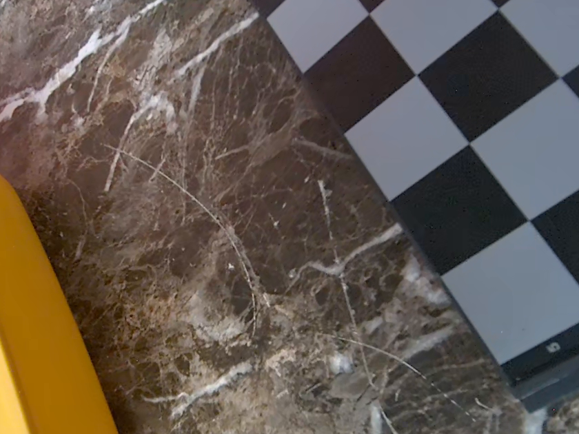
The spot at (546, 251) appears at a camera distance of 143 mm.
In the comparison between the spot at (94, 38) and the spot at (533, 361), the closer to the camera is the spot at (533, 361).
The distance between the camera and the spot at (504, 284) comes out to 144 mm.
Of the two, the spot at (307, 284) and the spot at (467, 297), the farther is the spot at (307, 284).
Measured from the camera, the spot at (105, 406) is 204 mm away.
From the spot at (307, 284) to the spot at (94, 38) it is 186 mm.
